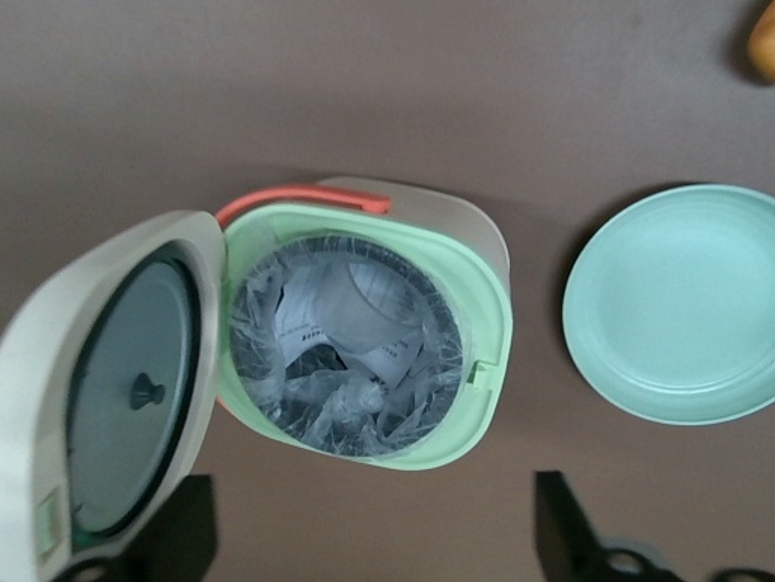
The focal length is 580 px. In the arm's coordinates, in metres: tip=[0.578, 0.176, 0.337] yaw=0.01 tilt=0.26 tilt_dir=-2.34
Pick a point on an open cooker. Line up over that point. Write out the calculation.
Open cooker: pixel (478, 284)
Where the gripper would land: (458, 271)
Offset right in the image ≈ 0.011 m
Offset up in the image ≈ -0.007 m
Image right, in the arm's axes = (cos(yaw), sin(yaw)) = (cos(0.01), sin(0.01)) = (1.000, 0.010)
Image up, in the arm's axes = (-sin(yaw), cos(yaw)) = (-0.010, 1.000)
Move = offset right · image right + offset up · image up = 0.011 · (1.000, 0.010) + (-0.007) · (-0.010, 1.000) = (0.011, -0.007) m
New position = tip + move = (0.578, 0.176) + (0.011, -0.007) = (0.589, 0.169) m
Distance to move = √(0.011² + (-0.007)²) = 0.013 m
Already lined up (within 0.02 m)? 0.013 < 0.02, so yes
